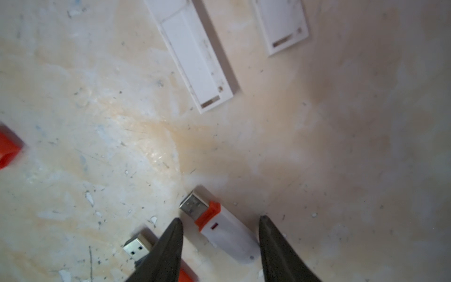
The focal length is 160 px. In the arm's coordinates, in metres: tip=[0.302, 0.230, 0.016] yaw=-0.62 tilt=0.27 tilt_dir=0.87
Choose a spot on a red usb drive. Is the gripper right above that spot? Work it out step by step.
Red usb drive: at (136, 246)
Going straight down, the gripper lands at: (221, 225)
Error right in the picture ≈ -0.051 m
Error up in the picture ≈ -0.012 m
Picture right, in the arm's axes = (cos(yaw), sin(yaw)) = (cos(-0.62), sin(-0.62)) = (0.814, -0.581)
Picture up, in the arm's axes = (-sin(yaw), cos(yaw)) = (0.581, 0.814)
Move = error right × picture right + error up × picture up = -0.051 × (0.814, -0.581) + (-0.012) × (0.581, 0.814) = (-0.048, 0.020) m
Target = tip + move = (0.302, 0.230) + (-0.048, 0.020) = (0.254, 0.250) m
Length of the move = √((-0.048)² + 0.020²) = 0.052 m
Lined up (within 0.02 m)? 0.052 ≥ 0.02, so no
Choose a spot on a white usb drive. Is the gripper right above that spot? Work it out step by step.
White usb drive: at (226, 230)
Going straight down, the gripper lands at: (221, 225)
Error right in the picture ≈ 0.003 m
Error up in the picture ≈ 0.000 m
Picture right, in the arm's axes = (cos(yaw), sin(yaw)) = (cos(-0.62), sin(-0.62)) = (0.814, -0.581)
Picture up, in the arm's axes = (-sin(yaw), cos(yaw)) = (0.581, 0.814)
Move = error right × picture right + error up × picture up = 0.003 × (0.814, -0.581) + 0.000 × (0.581, 0.814) = (0.002, -0.002) m
Target = tip + move = (0.302, 0.230) + (0.002, -0.002) = (0.304, 0.228) m
Length of the move = √(0.002² + (-0.002)²) = 0.003 m
Lined up (within 0.02 m)? 0.003 < 0.02, so yes
